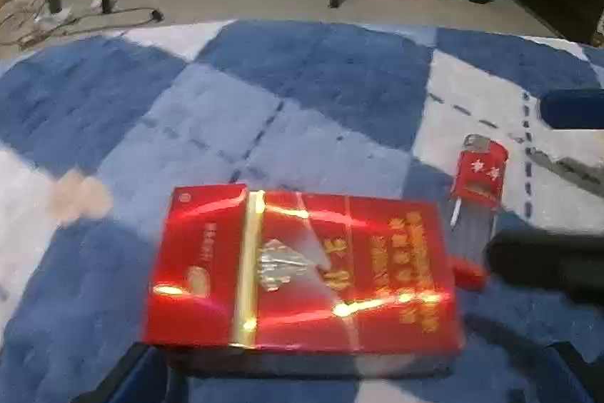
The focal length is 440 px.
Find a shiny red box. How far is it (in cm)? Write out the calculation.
Position in the image: (304, 279)
Opposite edges: (152, 277), (452, 285)
Size in pixels = √((452 − 152)² + (285 − 277)²) = 300 px
True size ≈ 8.7 cm
Distance = focal length × true size ÷ size in pixels = 440 × 8.7 ÷ 300 = 12.8 cm
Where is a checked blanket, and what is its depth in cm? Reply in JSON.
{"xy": [83, 122], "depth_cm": 17.5}
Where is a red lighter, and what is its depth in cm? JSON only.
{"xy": [479, 193], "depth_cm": 17.8}
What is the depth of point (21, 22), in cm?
108.2
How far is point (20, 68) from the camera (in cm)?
19.3
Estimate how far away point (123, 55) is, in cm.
21.0
